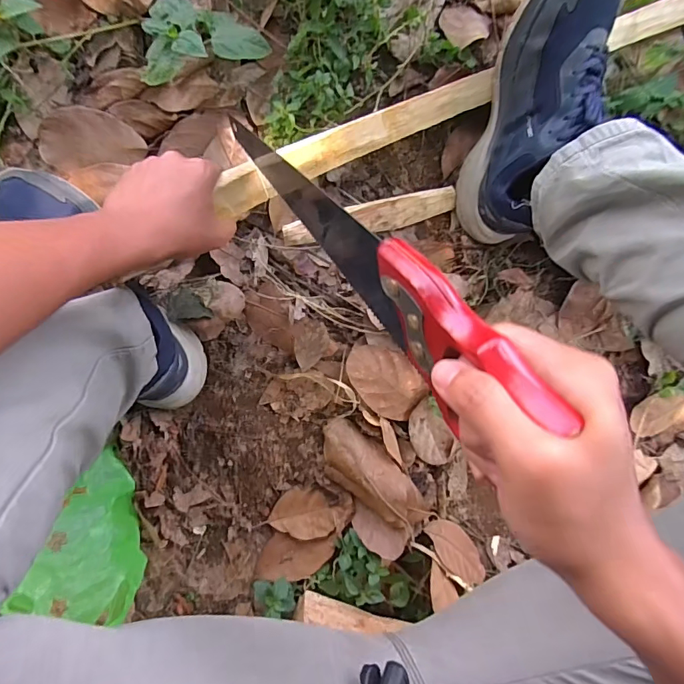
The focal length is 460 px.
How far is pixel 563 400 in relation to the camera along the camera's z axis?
195mm

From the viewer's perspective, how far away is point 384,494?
0.521m

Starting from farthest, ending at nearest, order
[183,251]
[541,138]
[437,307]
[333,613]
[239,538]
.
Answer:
[239,538] → [333,613] → [541,138] → [183,251] → [437,307]

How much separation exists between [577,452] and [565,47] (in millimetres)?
434

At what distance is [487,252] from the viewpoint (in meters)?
0.584

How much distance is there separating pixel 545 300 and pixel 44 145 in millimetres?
615

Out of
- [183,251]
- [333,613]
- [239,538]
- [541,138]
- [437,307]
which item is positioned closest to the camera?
[437,307]

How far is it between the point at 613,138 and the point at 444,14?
26.2cm

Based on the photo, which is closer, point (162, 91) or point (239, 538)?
point (162, 91)

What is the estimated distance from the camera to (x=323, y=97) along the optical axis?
489 millimetres

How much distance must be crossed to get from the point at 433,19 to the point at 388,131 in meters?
0.191

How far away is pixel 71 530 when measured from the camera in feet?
1.364

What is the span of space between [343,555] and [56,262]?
44.6 centimetres

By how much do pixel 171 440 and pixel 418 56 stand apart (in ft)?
1.774

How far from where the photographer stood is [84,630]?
219 millimetres

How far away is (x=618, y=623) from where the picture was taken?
0.187 m

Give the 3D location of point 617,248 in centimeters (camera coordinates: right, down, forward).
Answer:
(24.1, -8.2, 40.5)

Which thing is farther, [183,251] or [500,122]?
[500,122]

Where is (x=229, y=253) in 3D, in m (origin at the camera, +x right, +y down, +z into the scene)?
(-0.130, -0.102, 0.525)

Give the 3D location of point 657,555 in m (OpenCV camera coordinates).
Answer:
(0.128, 0.087, 0.189)

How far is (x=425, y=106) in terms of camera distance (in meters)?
0.484

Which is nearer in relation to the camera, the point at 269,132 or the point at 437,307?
the point at 437,307

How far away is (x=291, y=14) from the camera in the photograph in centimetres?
49.9
